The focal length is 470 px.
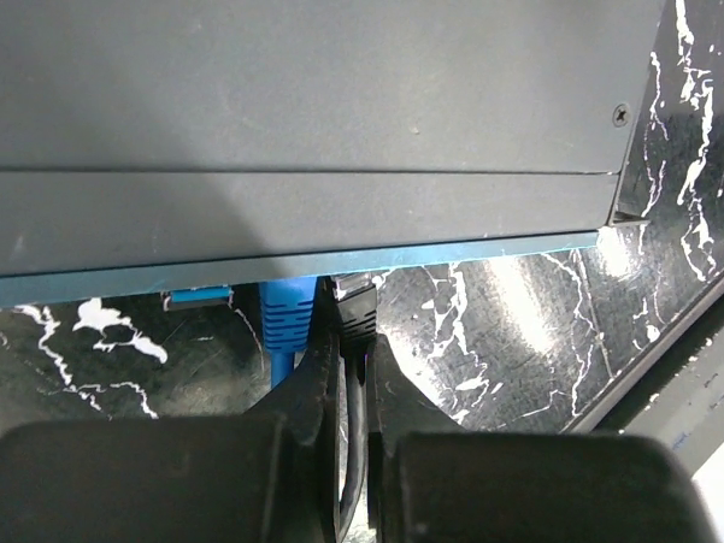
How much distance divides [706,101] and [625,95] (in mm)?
124

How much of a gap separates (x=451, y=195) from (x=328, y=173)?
2.9cm

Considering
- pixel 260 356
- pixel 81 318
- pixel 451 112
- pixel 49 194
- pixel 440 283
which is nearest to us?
pixel 49 194

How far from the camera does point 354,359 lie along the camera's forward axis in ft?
0.441

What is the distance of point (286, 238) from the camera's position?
8.7 cm

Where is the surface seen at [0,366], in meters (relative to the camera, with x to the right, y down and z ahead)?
(-0.086, 0.023, 0.111)

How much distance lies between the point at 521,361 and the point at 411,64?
0.152 meters

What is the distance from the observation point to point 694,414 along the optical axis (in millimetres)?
299

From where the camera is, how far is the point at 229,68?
0.073 m

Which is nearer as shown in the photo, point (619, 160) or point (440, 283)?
point (619, 160)

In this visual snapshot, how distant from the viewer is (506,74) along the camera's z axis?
0.097 meters

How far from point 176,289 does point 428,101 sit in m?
0.058

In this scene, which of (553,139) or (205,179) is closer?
(205,179)

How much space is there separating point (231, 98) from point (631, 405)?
28.3cm

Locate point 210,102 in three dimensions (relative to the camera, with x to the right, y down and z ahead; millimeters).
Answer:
(-24, -26, 74)

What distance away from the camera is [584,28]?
10.2 centimetres

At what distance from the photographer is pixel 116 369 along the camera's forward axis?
12.4 cm

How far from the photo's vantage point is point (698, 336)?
0.279m

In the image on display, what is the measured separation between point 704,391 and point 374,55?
327 mm

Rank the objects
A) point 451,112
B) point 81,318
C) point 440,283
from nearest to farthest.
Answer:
point 451,112
point 81,318
point 440,283

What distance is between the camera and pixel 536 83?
10.2cm

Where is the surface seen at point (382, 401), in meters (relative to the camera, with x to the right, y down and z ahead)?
(0.004, 0.025, 0.091)

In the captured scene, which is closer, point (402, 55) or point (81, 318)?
point (402, 55)
